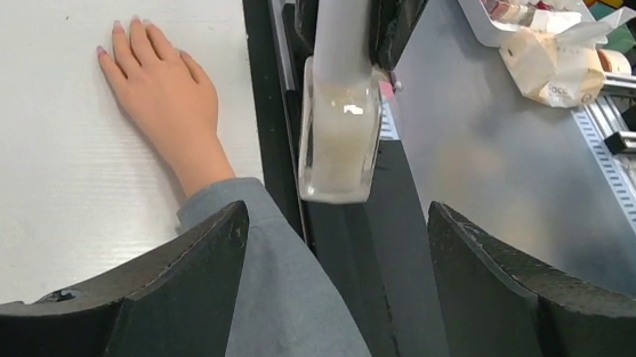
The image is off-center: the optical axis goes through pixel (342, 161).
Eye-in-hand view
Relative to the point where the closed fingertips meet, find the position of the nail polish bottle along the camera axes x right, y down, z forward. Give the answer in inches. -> (0.0, -0.9, -1.1)
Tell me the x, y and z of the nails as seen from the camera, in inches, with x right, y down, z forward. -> (-8.9, -5.2, 17.5)
